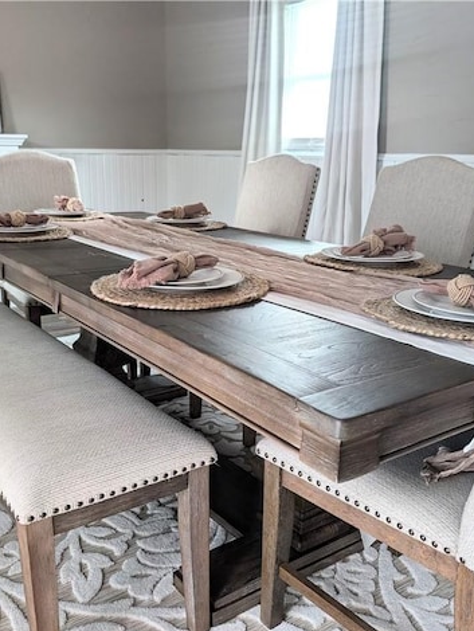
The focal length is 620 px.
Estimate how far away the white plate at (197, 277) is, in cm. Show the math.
Endpoints: (150, 286), (242, 275)
True size ~ 20.4 cm
Apparent size = sqrt((242 - 150)**2 + (286 - 275)**2) = 93 px
Depth = focal length * true size / apparent size = 620 * 20.4 / 93 = 136.0 cm
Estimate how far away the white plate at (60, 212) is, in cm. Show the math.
Endpoints: (33, 211), (86, 214)
True size ~ 21.7 cm
Apparent size = sqrt((86 - 33)**2 + (214 - 211)**2) = 53 px
Depth = focal length * true size / apparent size = 620 * 21.7 / 53 = 253.8 cm
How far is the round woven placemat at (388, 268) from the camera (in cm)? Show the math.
Endpoints: (305, 260), (442, 267)
True size ~ 36.7 cm
Apparent size = sqrt((442 - 305)**2 + (267 - 260)**2) = 137 px
Depth = focal length * true size / apparent size = 620 * 36.7 / 137 = 166.1 cm
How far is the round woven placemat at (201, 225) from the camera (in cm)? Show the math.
Endpoints: (181, 225), (227, 225)
True size ~ 18.4 cm
Apparent size = 227 - 181 = 46 px
Depth = focal length * true size / apparent size = 620 * 18.4 / 46 = 248.0 cm
